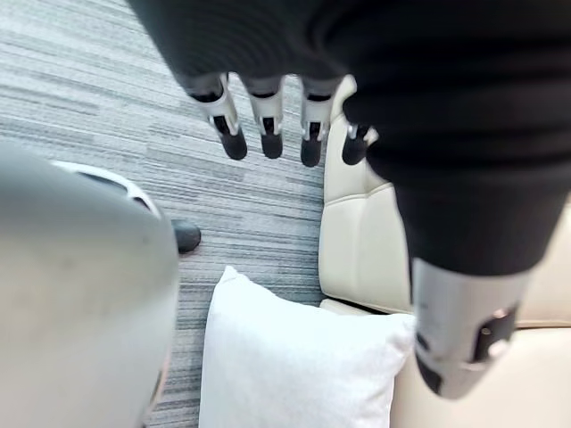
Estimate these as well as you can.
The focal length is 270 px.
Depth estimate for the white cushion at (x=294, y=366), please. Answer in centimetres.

It's about 32.9 cm away.

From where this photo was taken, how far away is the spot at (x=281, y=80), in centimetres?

Approximately 12.4 cm.

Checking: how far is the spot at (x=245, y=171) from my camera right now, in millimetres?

I'd estimate 600 mm.

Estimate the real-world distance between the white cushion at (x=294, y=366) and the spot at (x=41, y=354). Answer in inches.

10.9 in

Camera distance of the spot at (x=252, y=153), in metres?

0.610 m, roughly.

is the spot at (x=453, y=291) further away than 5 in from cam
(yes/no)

No

